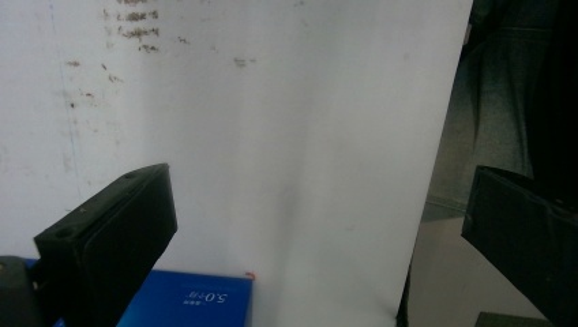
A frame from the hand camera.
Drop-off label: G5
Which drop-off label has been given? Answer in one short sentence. The drop-off label is G5.
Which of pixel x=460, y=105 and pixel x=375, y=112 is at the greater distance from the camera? Pixel x=460, y=105.
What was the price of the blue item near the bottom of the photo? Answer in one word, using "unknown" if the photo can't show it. Unknown
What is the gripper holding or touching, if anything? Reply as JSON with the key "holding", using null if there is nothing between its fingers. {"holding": null}
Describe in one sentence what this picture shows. Two dark gripper fingers reach over a large white surface with brownish marks at its upper left, and a blue item with white printing lies near the bottom.
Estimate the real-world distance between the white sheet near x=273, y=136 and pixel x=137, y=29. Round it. Approximately 13 cm.
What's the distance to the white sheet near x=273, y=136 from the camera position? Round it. Approximately 24 cm.
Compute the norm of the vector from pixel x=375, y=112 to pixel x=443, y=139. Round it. Approximately 18 cm.
